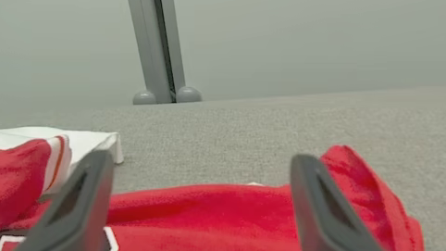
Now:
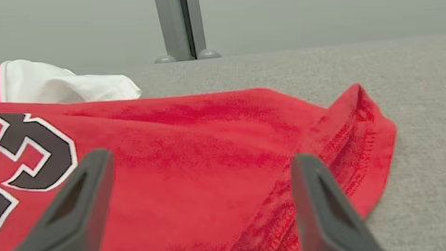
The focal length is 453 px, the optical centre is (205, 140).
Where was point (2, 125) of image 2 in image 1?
moved
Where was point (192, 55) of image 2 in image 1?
[171, 91]
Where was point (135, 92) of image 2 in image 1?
[104, 140]
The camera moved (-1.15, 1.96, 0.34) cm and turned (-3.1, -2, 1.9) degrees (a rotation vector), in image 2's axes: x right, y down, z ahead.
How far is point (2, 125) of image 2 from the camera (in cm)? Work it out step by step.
Same point in image 1: it moved, so can't triangulate
Depth by eye ≈ 26.1 cm
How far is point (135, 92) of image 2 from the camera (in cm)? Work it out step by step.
Same point in image 1: (104, 140)
Lens distortion: small
With the camera's turn undone = (104, 140) rotated by (3.1, 2, -1.9) degrees = (120, 119)
Shift in y = 119 - 92 = 27 px
Pixels from centre = 119 - 140 = -21 px
Depth = (focal length * move down - pixels from centre * move ahead) / shift = (453 * 1.96 - (-21) * 0.34) / 27 = (887.88 - (-7.14)) / 27 = 895.02 / 27 = 33.1 cm
